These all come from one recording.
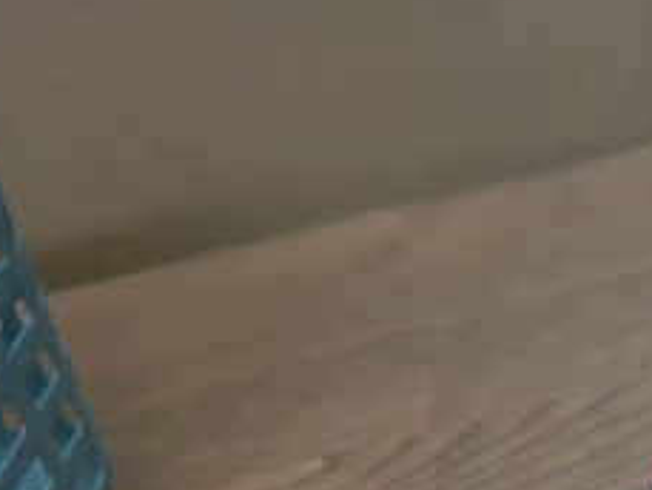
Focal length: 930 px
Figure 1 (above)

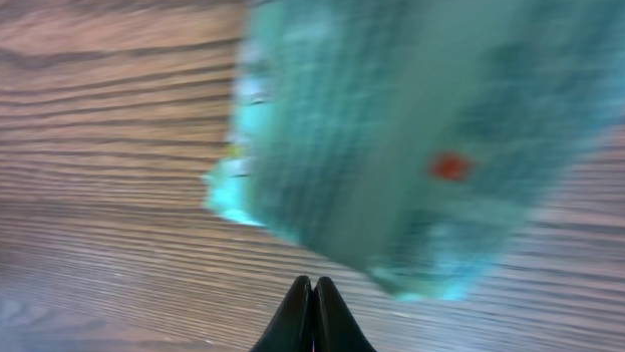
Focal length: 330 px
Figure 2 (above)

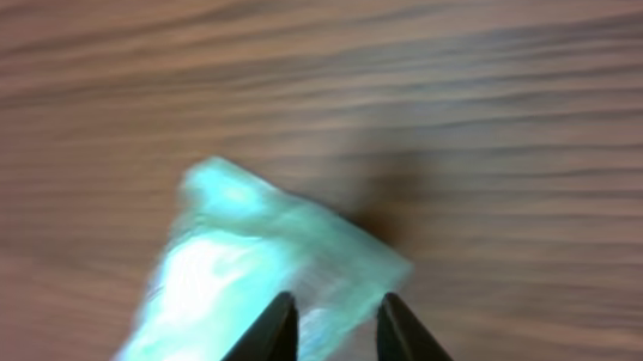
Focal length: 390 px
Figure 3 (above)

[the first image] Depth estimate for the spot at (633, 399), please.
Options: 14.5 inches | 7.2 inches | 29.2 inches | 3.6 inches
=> 14.5 inches
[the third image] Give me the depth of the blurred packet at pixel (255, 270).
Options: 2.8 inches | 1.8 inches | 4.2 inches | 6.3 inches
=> 6.3 inches
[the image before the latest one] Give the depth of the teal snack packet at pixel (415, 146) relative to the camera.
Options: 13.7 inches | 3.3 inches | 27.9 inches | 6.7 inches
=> 3.3 inches
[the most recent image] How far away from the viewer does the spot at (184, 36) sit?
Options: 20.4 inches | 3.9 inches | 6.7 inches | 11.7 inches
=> 6.7 inches
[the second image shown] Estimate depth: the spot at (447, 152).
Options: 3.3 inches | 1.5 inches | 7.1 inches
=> 3.3 inches
